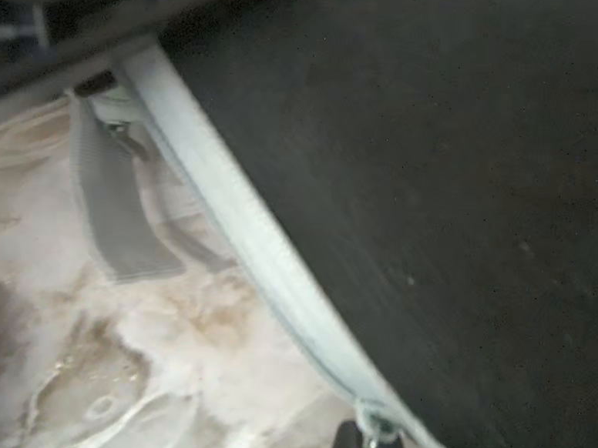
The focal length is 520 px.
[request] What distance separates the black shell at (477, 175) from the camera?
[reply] About 3.1in.
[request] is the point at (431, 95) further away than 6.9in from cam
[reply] Nope.
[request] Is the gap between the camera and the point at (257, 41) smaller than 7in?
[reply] Yep.
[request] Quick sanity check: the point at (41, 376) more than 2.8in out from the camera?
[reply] Yep.
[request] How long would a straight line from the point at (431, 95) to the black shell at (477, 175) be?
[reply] About 0.5in.
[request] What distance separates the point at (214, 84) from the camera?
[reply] About 3.0in.
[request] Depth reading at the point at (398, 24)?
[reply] About 3.1in.
